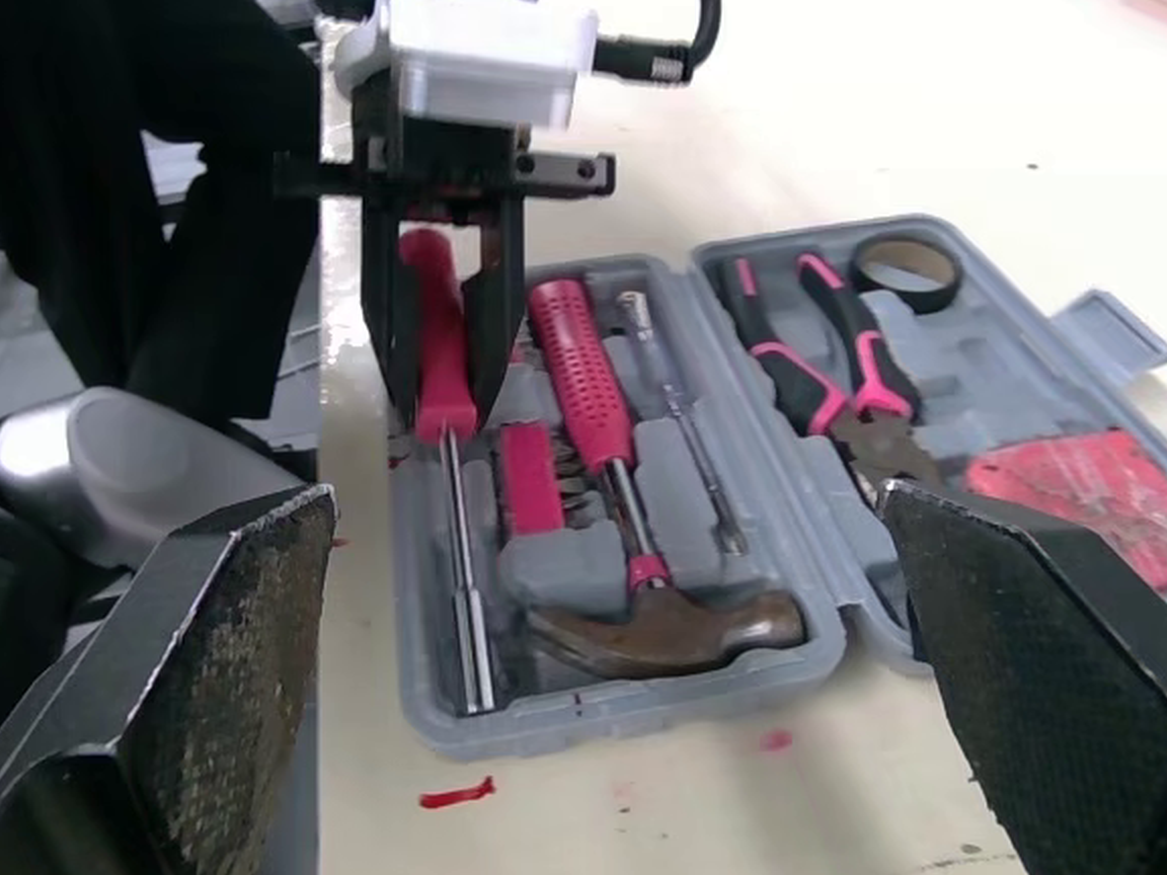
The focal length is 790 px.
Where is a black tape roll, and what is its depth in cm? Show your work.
Pixel: (908, 266)
Opposite edges: (858, 250), (957, 290)
Size in the image = √((957 - 858)² + (290 - 250)²) = 107 px
Real size ≈ 4.2 cm
Depth = focal length × real size / size in the image = 790 × 4.2 / 107 = 31.0 cm
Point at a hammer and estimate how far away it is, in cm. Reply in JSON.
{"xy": [675, 637], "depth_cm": 21.7}
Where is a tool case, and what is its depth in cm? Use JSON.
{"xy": [1003, 373], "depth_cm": 28.1}
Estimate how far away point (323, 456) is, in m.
0.298
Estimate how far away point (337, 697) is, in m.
0.230
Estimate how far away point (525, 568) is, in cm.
24.0
